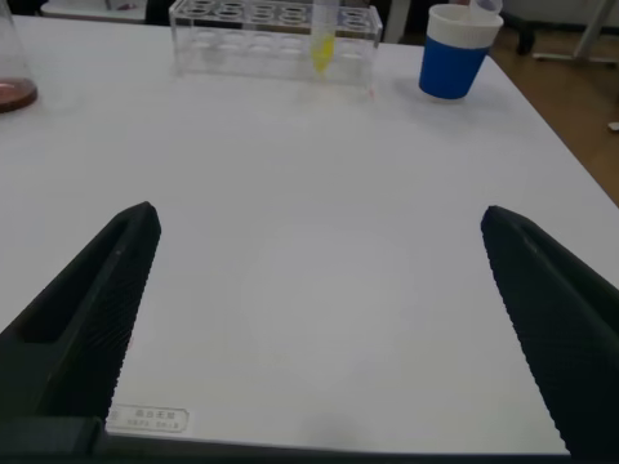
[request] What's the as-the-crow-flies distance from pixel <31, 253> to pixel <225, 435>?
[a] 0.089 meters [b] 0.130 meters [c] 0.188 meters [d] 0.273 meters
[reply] [c]
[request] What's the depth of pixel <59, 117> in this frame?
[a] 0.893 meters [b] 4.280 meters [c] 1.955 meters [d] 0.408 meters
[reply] [d]
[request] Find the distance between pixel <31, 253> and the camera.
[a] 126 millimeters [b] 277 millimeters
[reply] [b]
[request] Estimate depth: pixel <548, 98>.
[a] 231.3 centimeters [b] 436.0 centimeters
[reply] [a]
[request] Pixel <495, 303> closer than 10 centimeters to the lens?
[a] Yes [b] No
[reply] [b]
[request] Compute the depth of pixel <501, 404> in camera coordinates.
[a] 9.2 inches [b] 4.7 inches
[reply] [a]
